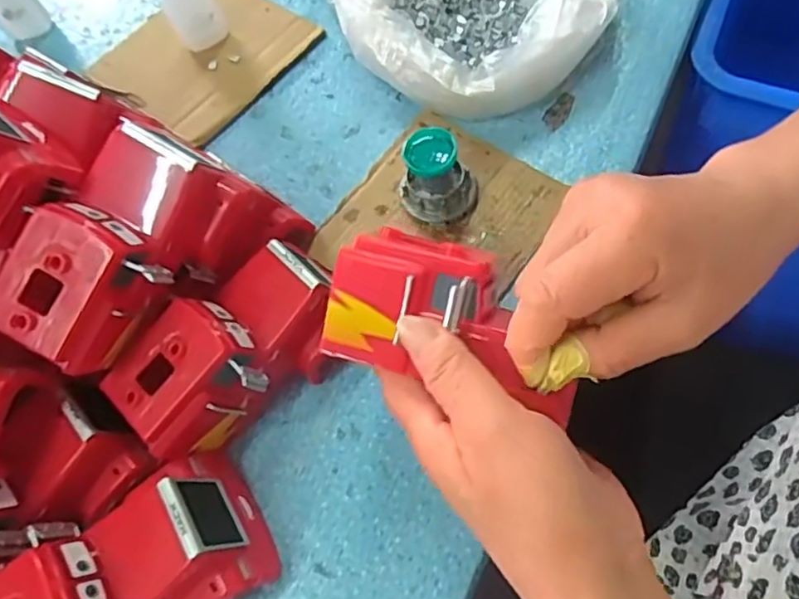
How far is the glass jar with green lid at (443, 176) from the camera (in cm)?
39.2
